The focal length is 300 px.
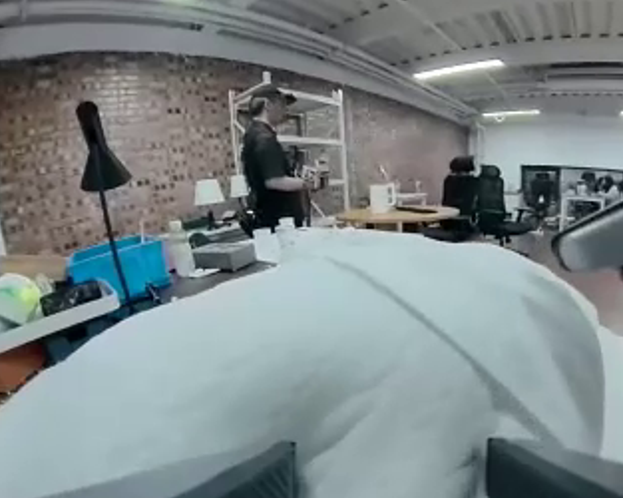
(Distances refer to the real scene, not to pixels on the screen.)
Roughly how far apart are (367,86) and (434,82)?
1.557 m

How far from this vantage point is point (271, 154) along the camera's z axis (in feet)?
6.016

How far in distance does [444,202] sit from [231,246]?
108.69 inches

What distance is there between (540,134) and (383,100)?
3.123m

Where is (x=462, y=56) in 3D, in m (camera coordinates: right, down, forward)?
(2.032, -2.916, 3.770)

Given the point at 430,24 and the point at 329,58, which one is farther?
the point at 329,58

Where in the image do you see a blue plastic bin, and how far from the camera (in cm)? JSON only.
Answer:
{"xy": [132, 263], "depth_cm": 89.9}

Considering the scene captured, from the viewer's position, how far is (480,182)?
299.9cm

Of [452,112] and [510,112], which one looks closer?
[510,112]

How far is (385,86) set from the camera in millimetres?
4426

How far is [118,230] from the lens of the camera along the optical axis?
7.986 feet

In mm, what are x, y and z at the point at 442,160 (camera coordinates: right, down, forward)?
(2636, -1922, 5839)

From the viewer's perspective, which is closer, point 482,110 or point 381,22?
point 381,22

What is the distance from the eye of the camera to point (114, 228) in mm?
2414

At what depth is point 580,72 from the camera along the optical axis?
3.273m

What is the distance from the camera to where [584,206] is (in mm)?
4168

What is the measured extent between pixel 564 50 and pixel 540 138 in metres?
2.215

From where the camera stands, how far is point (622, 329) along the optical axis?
4.621ft
